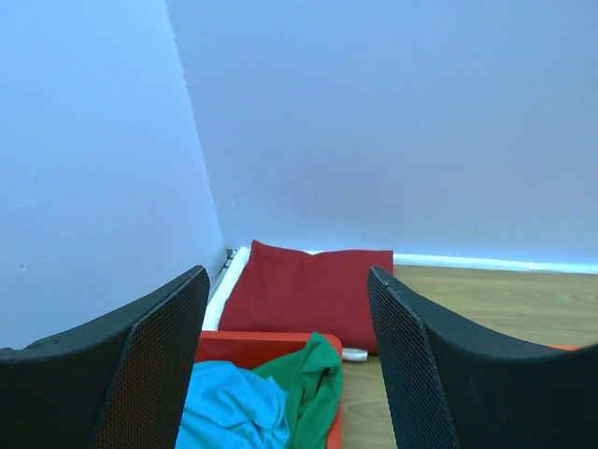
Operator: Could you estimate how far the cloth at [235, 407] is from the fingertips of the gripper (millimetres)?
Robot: 337 mm
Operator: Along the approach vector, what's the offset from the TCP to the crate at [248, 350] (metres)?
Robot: 0.104 m
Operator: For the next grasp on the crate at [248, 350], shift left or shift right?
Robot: left
